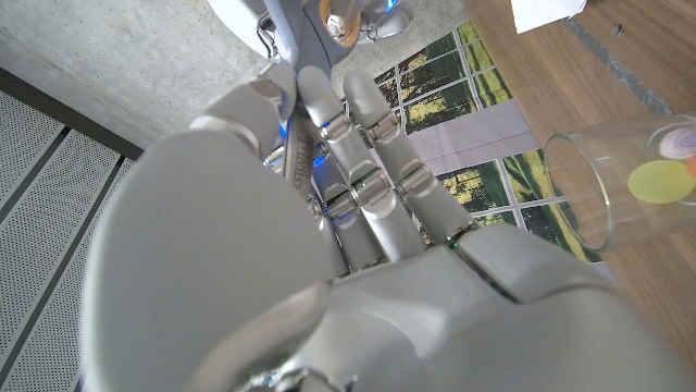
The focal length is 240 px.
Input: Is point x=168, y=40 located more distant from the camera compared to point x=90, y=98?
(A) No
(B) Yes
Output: A
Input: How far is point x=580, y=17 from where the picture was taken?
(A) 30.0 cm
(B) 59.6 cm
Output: A
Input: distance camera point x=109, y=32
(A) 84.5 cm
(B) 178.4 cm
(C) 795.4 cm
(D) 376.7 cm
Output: A
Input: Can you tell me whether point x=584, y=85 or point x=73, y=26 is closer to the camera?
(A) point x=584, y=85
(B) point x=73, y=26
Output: A
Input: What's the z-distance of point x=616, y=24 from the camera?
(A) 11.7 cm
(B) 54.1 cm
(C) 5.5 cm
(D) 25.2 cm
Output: D
